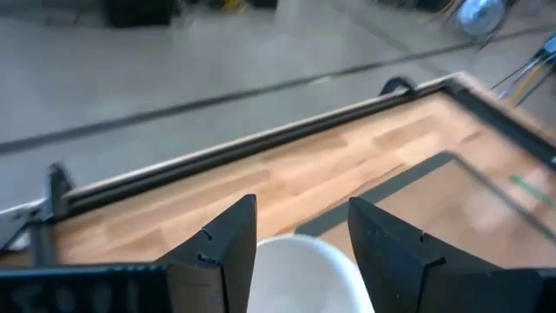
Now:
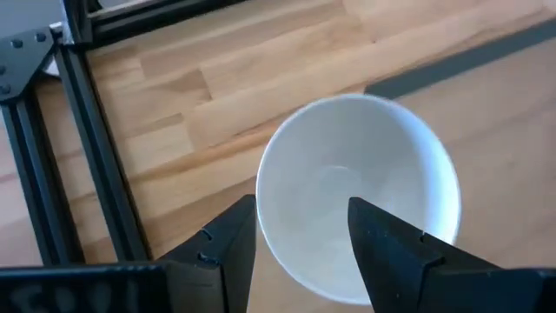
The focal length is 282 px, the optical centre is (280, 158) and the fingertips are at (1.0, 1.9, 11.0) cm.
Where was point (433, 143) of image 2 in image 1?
[353, 273]
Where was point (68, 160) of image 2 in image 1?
out of view
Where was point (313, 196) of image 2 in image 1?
out of view
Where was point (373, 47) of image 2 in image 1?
[294, 199]
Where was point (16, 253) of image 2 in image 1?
out of view
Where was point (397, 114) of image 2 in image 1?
[323, 251]
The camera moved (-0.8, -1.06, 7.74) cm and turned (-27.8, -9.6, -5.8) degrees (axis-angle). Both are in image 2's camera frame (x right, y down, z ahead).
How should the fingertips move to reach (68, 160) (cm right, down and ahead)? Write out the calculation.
In image 1: out of view, so can't triangulate
Depth by eye ≈ 26.0 cm
Right of the camera ≈ -19.8 cm
Down from the camera ≈ 0.1 cm
From the fingertips = (right, down, depth) - fingertips = (-19.8, 0.1, 26.0) - (1.0, 1.9, 11.0) = (-20.8, -1.8, 15.0) cm
Between the fingers? no
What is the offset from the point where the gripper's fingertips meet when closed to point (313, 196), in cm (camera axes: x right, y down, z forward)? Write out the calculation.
In image 1: out of view, so can't triangulate
Depth by eye ≈ 26.6 cm
Right of the camera = (x - centre x) × depth / focal length = (313 - 280) × 26.6 / 282 = 3.1 cm
Down from the camera = (y - centre y) × depth / focal length = (196 - 158) × 26.6 / 282 = 3.6 cm
From the fingertips = (right, down, depth) - fingertips = (3.1, 3.6, 26.6) - (1.0, 1.9, 11.0) = (2.1, 1.7, 15.6) cm
Between the fingers? no
